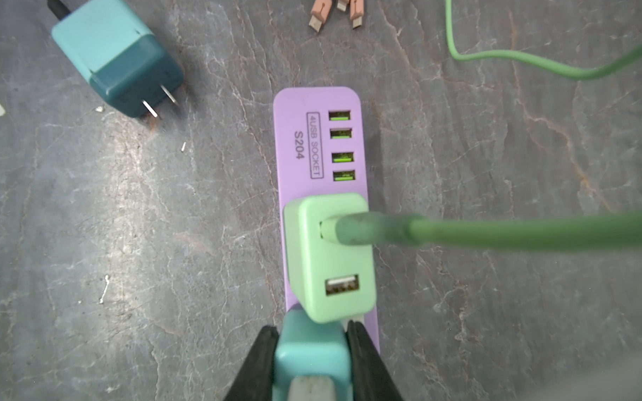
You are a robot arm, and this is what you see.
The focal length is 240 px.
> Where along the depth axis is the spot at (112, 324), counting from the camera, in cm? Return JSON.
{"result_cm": 13.5}
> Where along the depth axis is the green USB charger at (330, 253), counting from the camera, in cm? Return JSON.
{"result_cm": 7.7}
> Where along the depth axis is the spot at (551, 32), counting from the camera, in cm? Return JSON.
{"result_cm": 18.4}
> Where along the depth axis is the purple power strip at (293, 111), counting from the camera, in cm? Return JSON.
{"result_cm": 12.3}
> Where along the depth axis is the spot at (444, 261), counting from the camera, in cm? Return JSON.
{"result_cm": 16.9}
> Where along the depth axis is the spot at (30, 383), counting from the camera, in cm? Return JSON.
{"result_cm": 12.8}
